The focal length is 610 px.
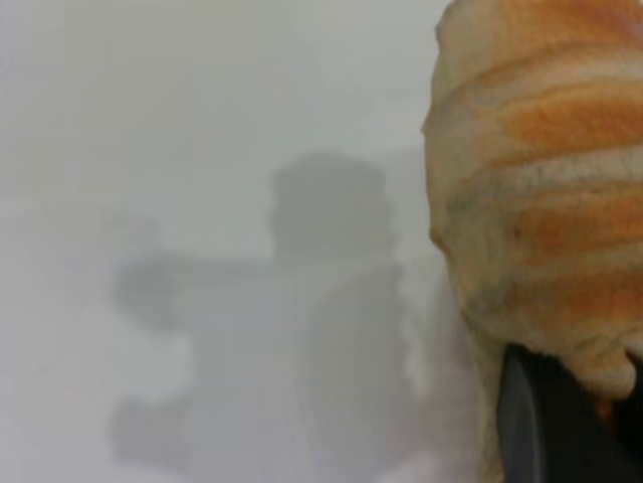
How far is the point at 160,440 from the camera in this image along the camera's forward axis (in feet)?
0.915

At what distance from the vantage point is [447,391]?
0.994 ft

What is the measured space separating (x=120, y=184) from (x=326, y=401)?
14.1 cm

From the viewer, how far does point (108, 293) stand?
28.4 centimetres

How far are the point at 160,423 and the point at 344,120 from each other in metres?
0.170

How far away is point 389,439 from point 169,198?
0.155 m

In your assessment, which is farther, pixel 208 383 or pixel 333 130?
pixel 333 130

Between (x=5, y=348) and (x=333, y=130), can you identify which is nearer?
(x=5, y=348)

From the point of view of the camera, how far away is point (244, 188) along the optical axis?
0.985 feet

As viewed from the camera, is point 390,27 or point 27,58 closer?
point 27,58

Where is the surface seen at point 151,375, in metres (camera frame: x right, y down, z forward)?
(-0.081, 0.058, 0.282)

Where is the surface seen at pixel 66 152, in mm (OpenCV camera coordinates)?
(-122, -45, 289)

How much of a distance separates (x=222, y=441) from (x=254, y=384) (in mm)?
29

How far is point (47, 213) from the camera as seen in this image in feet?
0.932

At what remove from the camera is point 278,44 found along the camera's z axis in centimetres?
31.2

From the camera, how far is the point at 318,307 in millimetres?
299

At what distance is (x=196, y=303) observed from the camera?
290 millimetres

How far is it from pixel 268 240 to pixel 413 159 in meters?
0.086

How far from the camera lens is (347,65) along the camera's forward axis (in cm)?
31.7

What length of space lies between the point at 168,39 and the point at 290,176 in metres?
0.089

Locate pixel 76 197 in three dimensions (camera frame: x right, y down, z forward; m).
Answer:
(-0.116, -0.024, 0.287)
